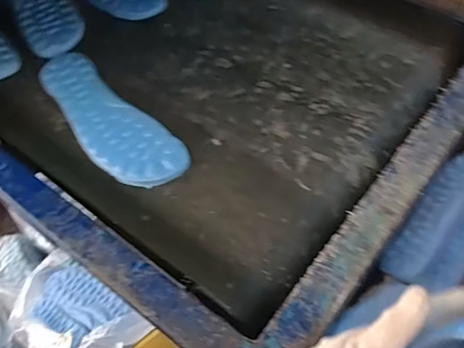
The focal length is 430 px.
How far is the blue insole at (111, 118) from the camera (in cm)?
53.8
